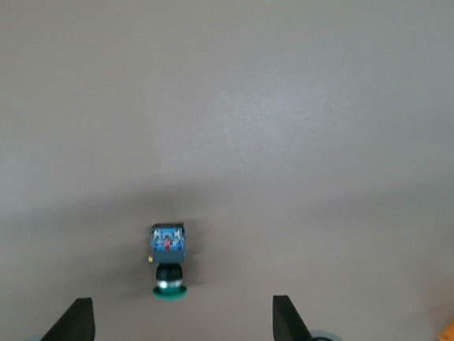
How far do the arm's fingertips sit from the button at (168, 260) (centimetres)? 14.6 cm.
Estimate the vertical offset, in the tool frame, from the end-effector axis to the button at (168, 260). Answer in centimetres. Down by 2.7 cm.
